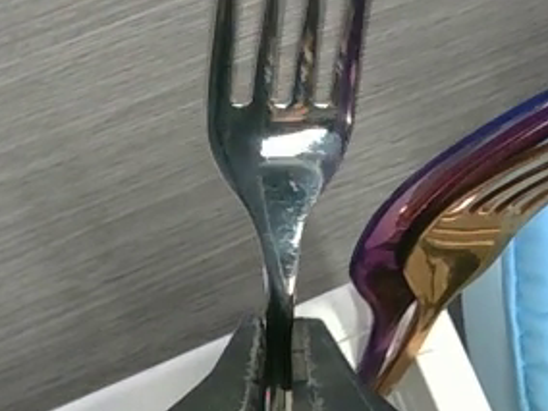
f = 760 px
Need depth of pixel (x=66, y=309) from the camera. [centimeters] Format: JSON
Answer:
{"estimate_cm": 27.8}
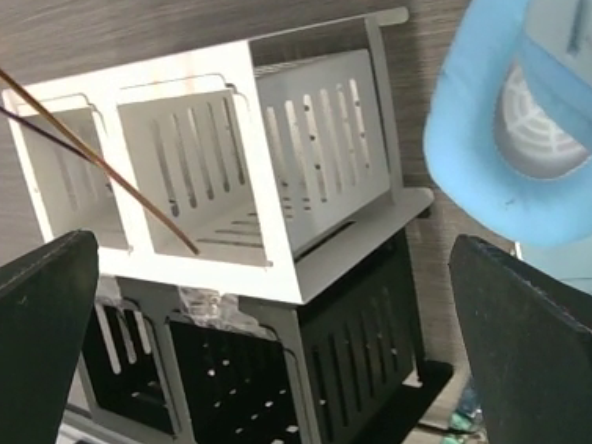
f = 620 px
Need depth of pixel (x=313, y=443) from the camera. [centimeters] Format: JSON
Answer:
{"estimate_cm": 27.6}
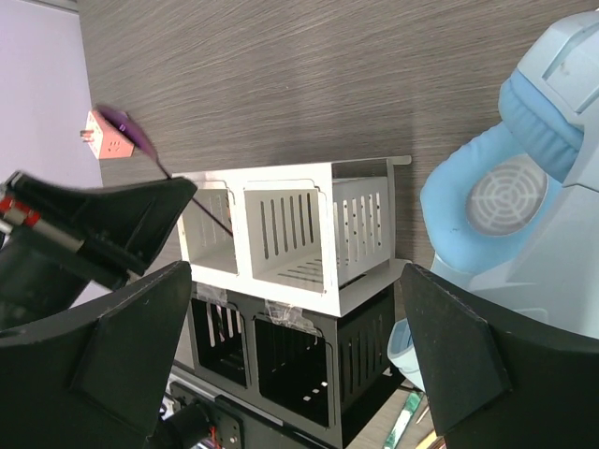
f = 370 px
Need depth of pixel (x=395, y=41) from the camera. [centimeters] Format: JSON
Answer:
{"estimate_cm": 32.7}
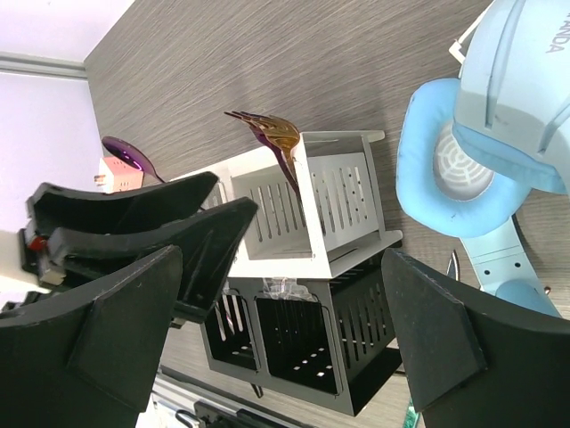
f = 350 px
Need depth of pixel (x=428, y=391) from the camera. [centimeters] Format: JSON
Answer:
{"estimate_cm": 10.2}
